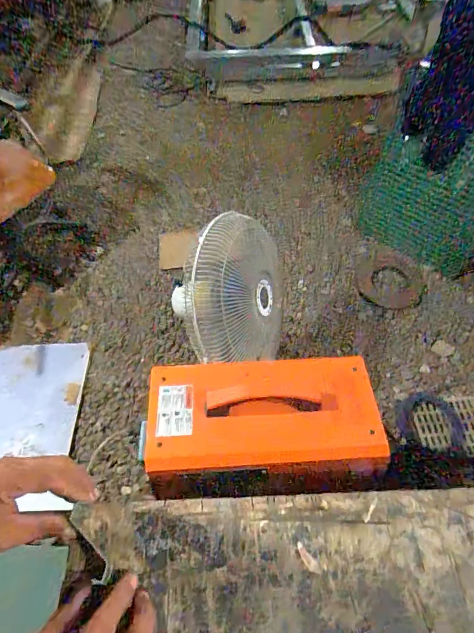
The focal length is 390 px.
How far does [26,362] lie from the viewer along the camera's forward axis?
137.4cm

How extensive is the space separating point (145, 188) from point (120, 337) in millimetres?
680

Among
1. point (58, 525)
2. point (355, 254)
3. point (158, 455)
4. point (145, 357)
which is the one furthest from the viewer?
point (355, 254)

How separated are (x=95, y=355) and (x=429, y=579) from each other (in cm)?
121.7

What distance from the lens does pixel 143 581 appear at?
35.5 centimetres

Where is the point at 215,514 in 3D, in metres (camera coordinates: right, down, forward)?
(-0.021, 0.194, 0.384)

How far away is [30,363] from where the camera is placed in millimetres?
1375

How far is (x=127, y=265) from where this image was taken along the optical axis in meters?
1.572

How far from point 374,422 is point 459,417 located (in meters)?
0.723

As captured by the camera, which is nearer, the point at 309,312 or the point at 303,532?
the point at 303,532

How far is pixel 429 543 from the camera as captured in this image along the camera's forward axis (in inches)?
14.43

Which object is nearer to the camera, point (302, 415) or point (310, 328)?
point (302, 415)

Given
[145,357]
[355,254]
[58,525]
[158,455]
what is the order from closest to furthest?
[58,525]
[158,455]
[145,357]
[355,254]

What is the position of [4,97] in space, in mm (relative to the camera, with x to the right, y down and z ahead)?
(-738, -695, 1244)

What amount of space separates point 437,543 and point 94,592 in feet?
1.029

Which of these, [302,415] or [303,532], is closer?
[303,532]

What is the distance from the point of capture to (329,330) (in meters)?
1.459

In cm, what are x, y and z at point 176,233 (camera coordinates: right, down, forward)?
(-26.3, -35.7, 168.8)

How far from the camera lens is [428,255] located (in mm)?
1443

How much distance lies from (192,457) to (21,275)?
48.29 inches

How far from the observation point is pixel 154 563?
1.191 feet

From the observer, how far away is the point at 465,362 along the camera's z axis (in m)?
1.315

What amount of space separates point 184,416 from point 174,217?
1212 mm
